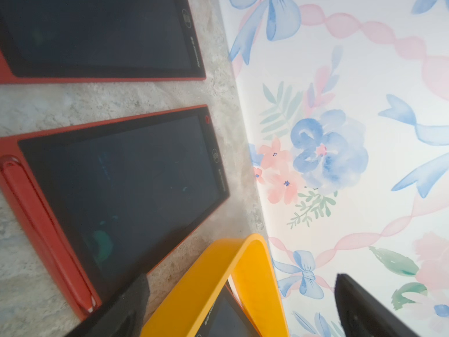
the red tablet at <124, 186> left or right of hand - Left.
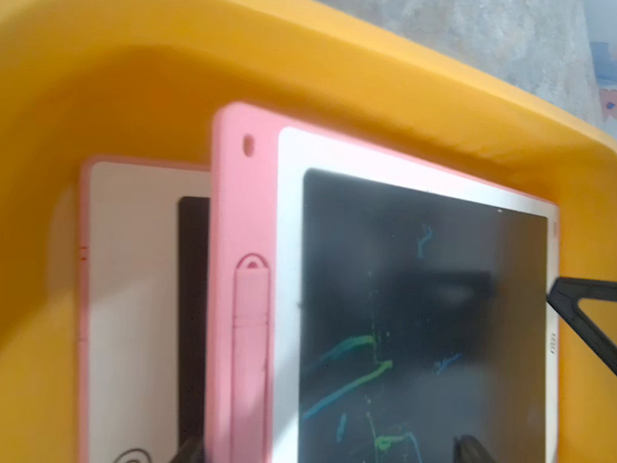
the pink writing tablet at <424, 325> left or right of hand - Right.
